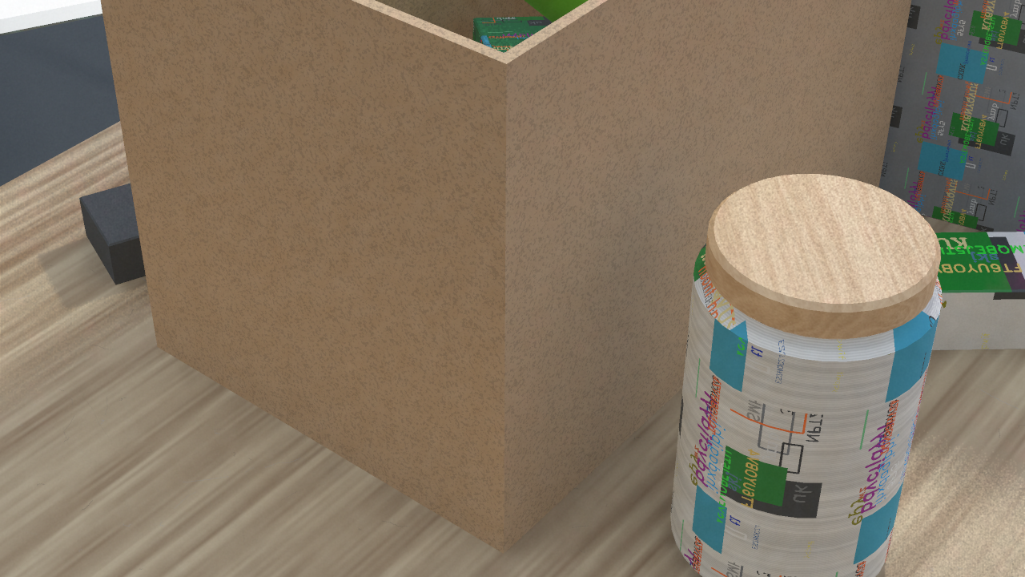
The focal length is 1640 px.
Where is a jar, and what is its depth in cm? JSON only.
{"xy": [802, 378], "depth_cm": 54.6}
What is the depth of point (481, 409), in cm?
60.6
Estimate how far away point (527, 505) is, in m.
0.64
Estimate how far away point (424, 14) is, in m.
0.79
